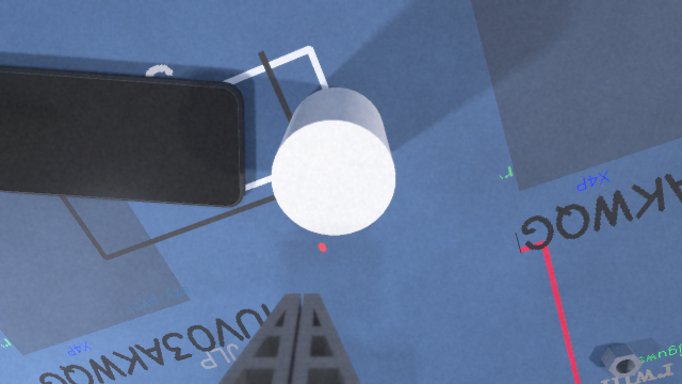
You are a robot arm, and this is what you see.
Lining up the fingers on the nut means moving them 8 inches to the right and 6 inches down.
Relative to the jaws, the side-to-side position of the phone is 4 inches to the left.
Laterally, the spot at 158,32 lies away from the gripper tips by 3 inches to the left.
The Euclidean distance from the gripper fingertips to the cylinder is 3 inches.
Measured sideways from the fingers, the position of the spot at 538,200 is 5 inches to the right.
The forward offset of the nut from the gripper's fingertips along the tool axis is 5 inches.
